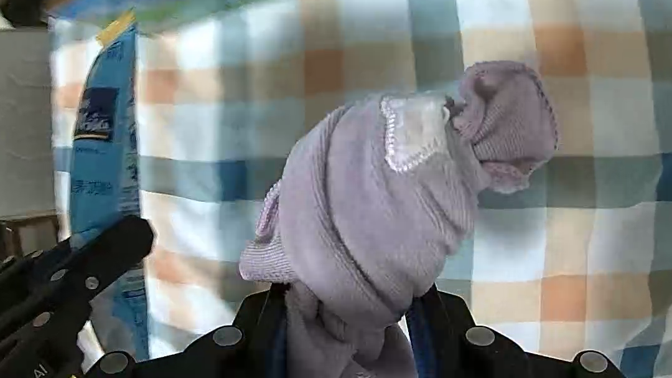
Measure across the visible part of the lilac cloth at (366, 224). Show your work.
True size ≈ 4.7 cm
Edges: (282, 176), (442, 267)
Size in pixels = √((442 − 282)² + (267 − 176)²) = 184 px
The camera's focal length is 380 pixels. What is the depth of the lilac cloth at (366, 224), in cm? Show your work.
Depth = focal length × true size ÷ size in pixels = 380 × 4.7 ÷ 184 = 9.7 cm
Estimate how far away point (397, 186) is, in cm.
8.7
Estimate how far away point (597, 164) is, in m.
0.179
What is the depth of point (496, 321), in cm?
20.4
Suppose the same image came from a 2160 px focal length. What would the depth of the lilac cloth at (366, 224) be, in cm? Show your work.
Depth = focal length × true size ÷ size in pixels = 2160 × 4.7 ÷ 184 = 55.2 cm
